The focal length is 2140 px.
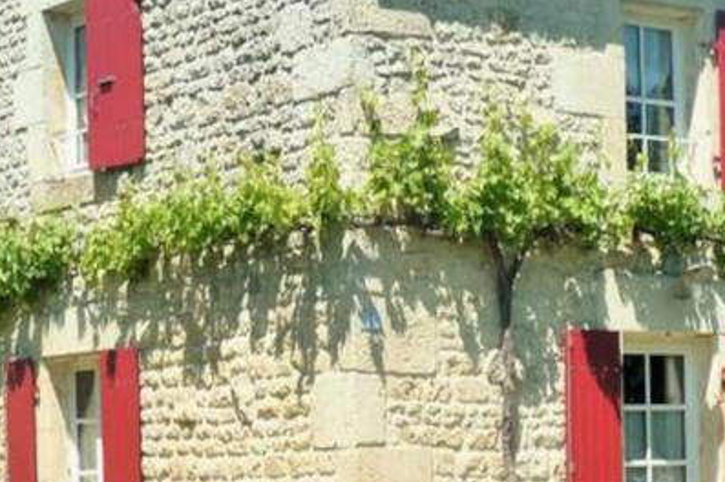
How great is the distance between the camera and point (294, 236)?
13112 mm

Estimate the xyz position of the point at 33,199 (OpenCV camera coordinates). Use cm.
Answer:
(-242, -30, 1598)

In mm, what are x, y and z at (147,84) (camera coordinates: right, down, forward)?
(-1465, -1064, 14709)

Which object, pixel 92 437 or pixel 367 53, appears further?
pixel 92 437

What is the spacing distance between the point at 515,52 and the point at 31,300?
14.5 ft

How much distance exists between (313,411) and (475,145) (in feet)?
6.35

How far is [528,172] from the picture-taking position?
43.1 feet

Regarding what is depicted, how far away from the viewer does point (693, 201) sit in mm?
13970

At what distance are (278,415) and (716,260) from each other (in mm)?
3225

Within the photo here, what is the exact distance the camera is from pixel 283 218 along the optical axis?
1291 cm

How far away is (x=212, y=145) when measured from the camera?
14.0 meters

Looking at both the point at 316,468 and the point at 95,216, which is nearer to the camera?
the point at 316,468

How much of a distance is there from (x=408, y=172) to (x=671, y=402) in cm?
283

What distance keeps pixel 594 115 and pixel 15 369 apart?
4.87m

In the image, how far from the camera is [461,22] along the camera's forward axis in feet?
43.4

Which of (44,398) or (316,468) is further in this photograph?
(44,398)

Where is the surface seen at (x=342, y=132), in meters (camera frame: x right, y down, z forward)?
(-0.12, -0.65, 12.80)

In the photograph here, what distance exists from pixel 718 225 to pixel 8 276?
17.0 feet

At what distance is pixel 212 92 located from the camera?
14.0 meters

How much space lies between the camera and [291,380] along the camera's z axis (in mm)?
13074

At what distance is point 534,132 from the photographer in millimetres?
13352
